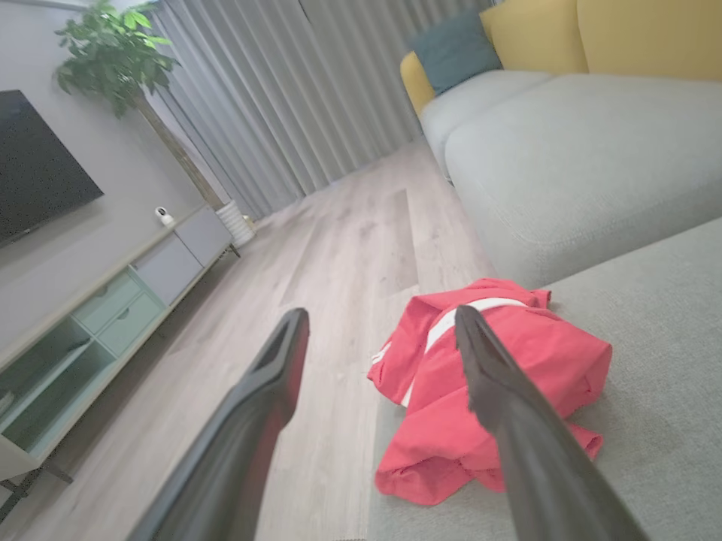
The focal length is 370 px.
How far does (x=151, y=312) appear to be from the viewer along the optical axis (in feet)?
6.818

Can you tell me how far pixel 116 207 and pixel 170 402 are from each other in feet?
5.501

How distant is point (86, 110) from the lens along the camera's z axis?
8.769 ft

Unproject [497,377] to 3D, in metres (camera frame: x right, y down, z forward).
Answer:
(0.029, 0.023, 0.076)

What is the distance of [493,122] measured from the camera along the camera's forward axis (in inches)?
48.33

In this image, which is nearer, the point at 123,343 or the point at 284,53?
the point at 123,343

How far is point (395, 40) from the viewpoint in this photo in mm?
3249

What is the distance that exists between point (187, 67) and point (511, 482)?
13.766 ft

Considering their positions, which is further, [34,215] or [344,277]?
[34,215]

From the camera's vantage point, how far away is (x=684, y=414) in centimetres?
24.5

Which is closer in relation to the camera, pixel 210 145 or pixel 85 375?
pixel 85 375

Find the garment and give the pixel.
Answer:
(537, 360)

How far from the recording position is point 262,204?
13.086ft

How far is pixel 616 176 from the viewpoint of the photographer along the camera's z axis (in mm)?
590

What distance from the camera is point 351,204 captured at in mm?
2735

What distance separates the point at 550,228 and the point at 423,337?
34.5cm

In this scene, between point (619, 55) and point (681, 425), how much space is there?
1.321 meters

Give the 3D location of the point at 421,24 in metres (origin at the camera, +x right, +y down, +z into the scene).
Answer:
(0.520, -2.115, 3.176)
